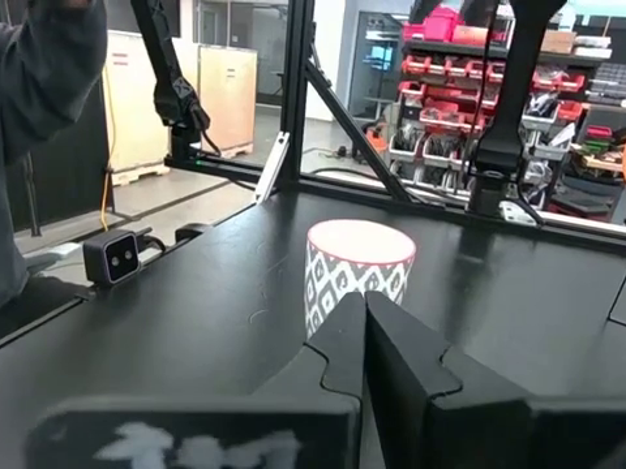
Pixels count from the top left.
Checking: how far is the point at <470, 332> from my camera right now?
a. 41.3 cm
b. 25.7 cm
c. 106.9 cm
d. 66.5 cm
a

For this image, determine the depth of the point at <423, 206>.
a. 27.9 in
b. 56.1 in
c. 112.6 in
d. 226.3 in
a

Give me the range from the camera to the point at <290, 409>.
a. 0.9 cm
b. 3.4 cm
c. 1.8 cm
b

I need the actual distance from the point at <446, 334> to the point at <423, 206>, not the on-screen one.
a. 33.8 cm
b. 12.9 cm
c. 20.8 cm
a

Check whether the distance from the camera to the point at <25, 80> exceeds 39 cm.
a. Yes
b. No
a

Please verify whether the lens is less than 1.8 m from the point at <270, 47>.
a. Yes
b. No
b

